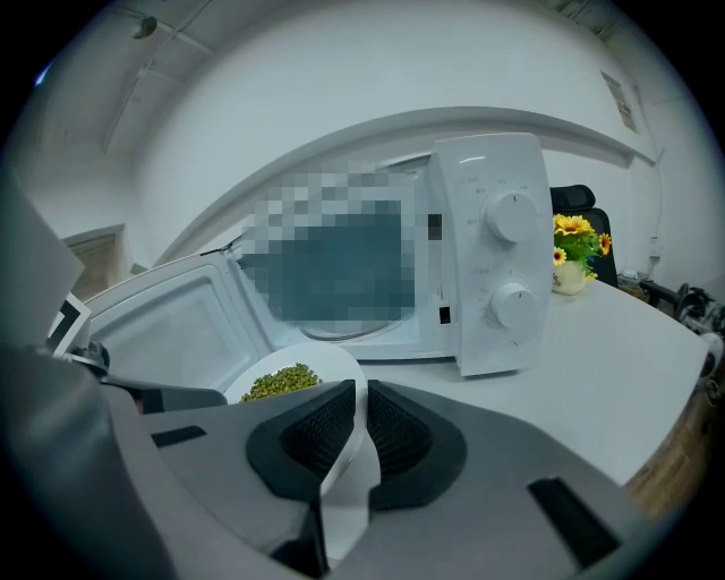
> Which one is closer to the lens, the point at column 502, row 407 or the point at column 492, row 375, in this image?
the point at column 502, row 407
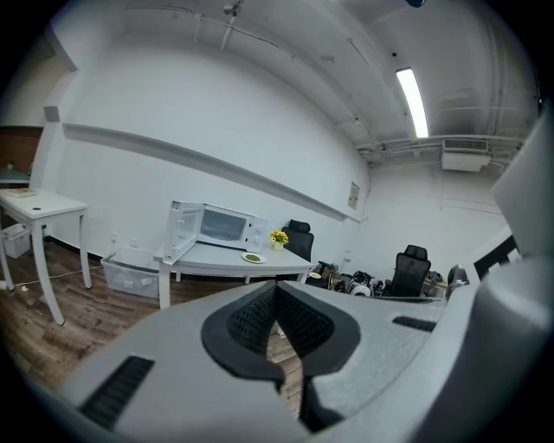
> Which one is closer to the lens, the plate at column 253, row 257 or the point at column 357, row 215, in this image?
the plate at column 253, row 257
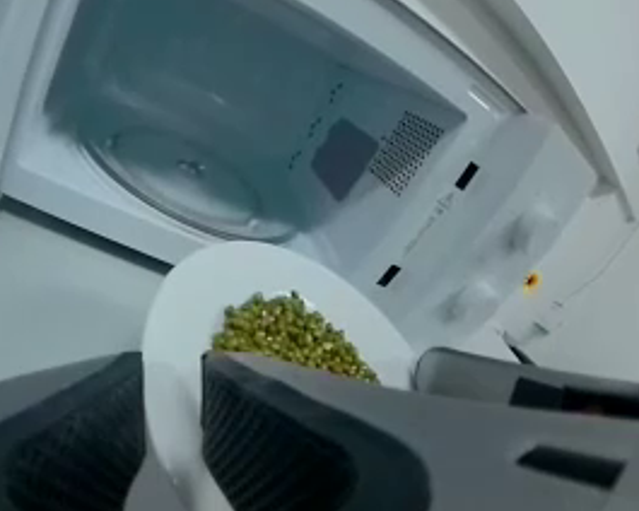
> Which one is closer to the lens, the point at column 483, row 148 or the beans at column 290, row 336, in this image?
the beans at column 290, row 336
